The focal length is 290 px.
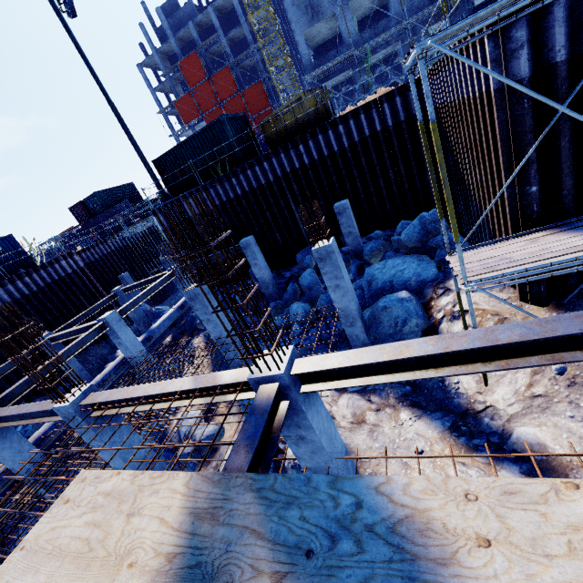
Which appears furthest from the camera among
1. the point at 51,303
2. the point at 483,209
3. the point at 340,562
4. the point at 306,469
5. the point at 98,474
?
the point at 51,303

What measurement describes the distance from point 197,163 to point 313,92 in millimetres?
7543

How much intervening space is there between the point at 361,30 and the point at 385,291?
107 ft

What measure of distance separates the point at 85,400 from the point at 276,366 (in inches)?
188

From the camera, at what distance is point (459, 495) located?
207 centimetres

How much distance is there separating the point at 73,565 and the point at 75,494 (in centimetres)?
107

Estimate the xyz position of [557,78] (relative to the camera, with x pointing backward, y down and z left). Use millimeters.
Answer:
(-5062, -3694, -4627)

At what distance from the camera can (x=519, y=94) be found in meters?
5.30

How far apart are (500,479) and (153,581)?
2850 mm

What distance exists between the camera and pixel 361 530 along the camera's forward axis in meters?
2.13

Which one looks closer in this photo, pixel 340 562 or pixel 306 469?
pixel 340 562

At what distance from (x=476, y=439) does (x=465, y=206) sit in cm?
818

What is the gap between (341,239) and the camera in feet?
51.0

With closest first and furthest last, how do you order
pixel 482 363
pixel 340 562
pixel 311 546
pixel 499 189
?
pixel 340 562 < pixel 311 546 < pixel 482 363 < pixel 499 189

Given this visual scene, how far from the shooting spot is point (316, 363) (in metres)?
4.06

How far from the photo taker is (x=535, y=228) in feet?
20.5

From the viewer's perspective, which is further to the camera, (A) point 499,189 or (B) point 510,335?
(A) point 499,189

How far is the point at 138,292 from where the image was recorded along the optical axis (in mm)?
25375

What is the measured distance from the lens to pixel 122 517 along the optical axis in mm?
3096

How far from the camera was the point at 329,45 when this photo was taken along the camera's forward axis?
99.8 feet

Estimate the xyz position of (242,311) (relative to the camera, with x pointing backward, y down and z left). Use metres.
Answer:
(-17.16, 1.21, 2.87)

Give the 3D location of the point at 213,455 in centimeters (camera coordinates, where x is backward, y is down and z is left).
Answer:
(-964, 541, 258)
